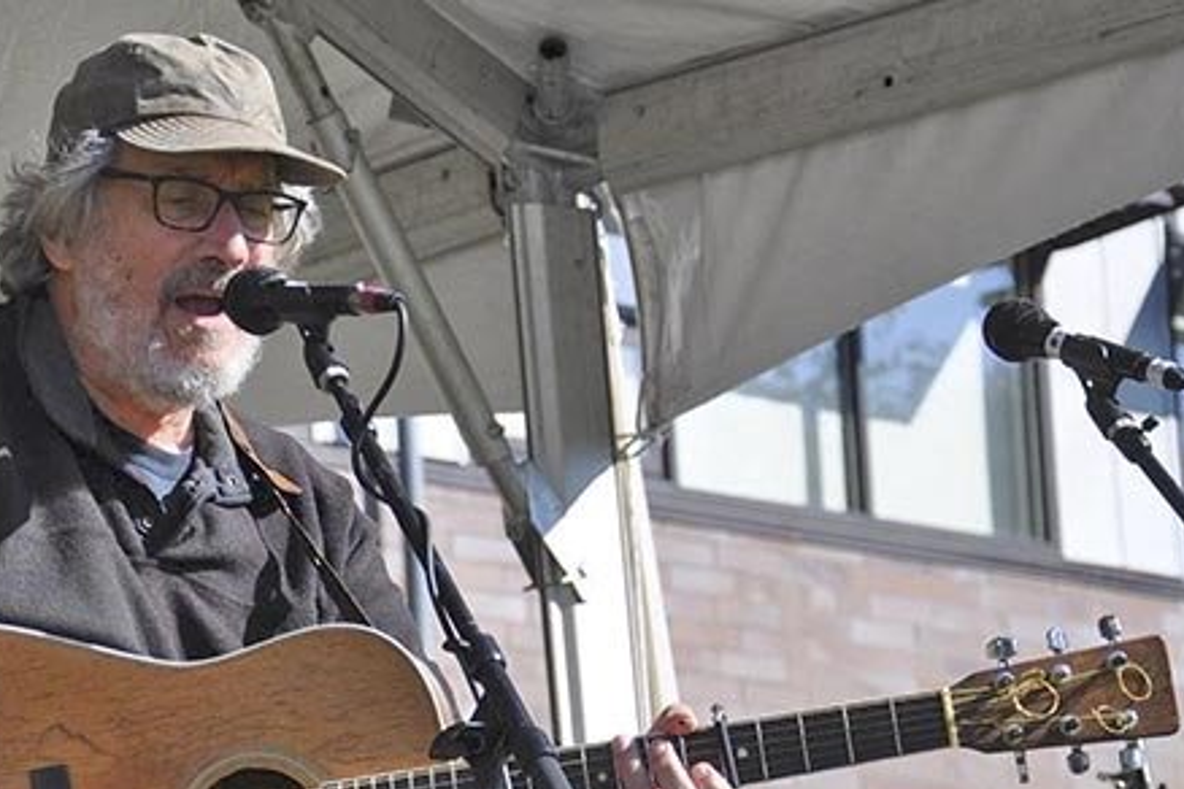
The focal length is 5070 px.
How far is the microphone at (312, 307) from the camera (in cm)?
553.3
